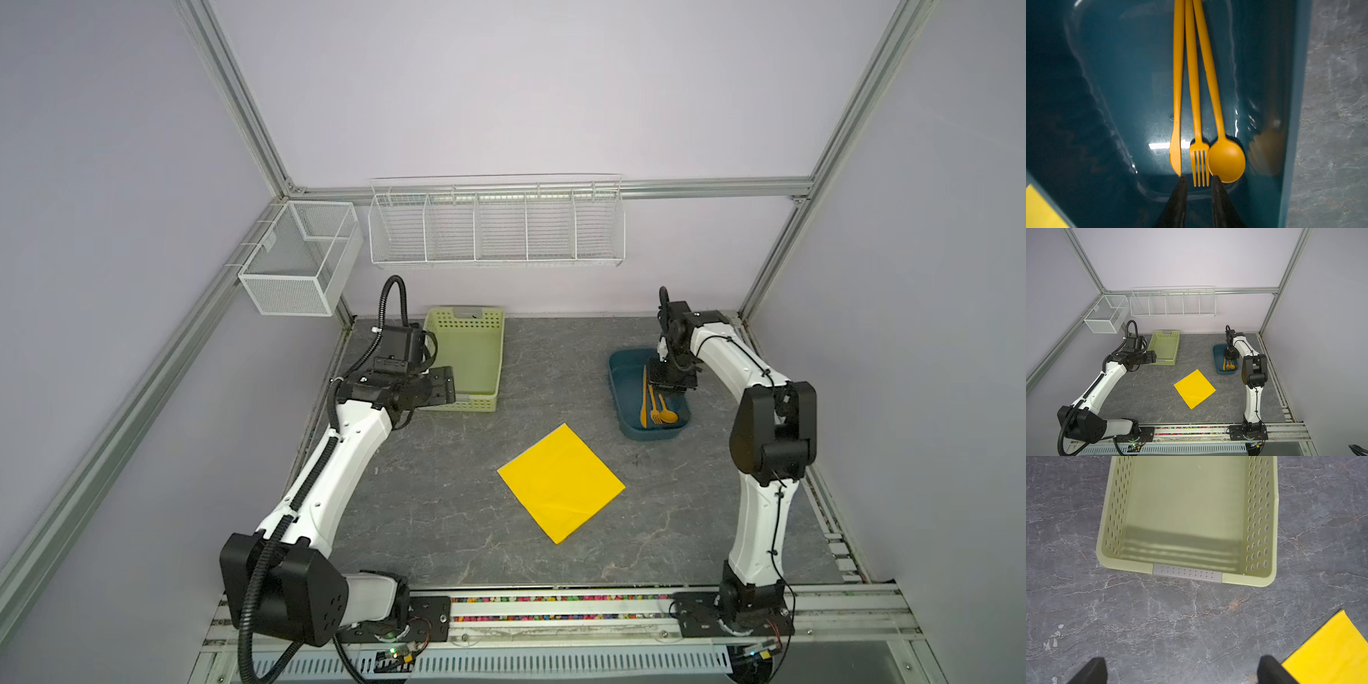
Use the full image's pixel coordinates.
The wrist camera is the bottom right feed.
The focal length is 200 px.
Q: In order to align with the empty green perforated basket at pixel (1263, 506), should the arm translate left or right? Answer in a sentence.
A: The empty green perforated basket at pixel (1263, 506) lies to the gripper's right.
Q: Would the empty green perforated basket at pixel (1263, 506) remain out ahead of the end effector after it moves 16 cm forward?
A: Yes.
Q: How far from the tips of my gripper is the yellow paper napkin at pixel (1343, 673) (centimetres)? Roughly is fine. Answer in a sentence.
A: The separation between the fingertips and the yellow paper napkin at pixel (1343, 673) measures 34 cm.
